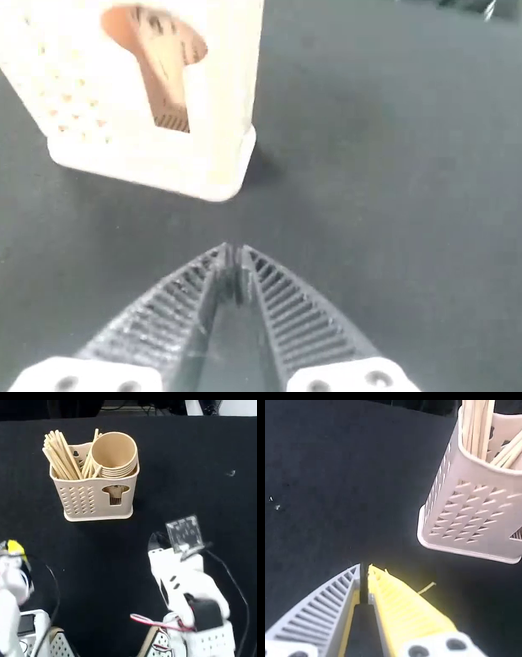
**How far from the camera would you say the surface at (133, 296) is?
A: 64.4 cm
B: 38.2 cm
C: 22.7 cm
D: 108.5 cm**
C

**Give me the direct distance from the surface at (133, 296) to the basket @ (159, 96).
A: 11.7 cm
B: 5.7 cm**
A

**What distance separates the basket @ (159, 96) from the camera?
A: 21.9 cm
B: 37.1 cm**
A

